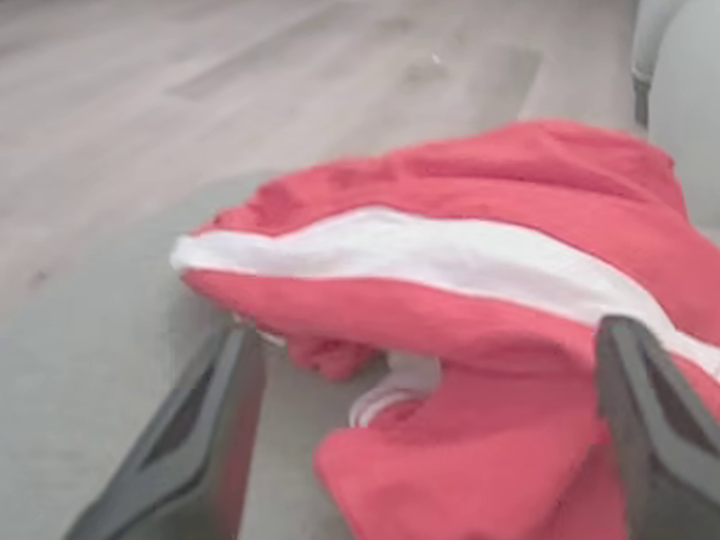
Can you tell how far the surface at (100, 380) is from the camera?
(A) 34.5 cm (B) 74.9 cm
(A) 34.5 cm

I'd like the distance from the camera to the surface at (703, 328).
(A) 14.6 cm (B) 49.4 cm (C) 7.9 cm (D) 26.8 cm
(D) 26.8 cm

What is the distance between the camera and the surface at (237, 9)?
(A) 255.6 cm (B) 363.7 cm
(A) 255.6 cm

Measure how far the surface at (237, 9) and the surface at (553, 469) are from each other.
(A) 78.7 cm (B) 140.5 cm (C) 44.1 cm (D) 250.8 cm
(D) 250.8 cm

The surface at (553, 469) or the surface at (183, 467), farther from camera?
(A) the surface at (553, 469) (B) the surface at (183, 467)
(A) the surface at (553, 469)

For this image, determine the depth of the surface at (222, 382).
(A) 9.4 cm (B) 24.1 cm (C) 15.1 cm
(A) 9.4 cm

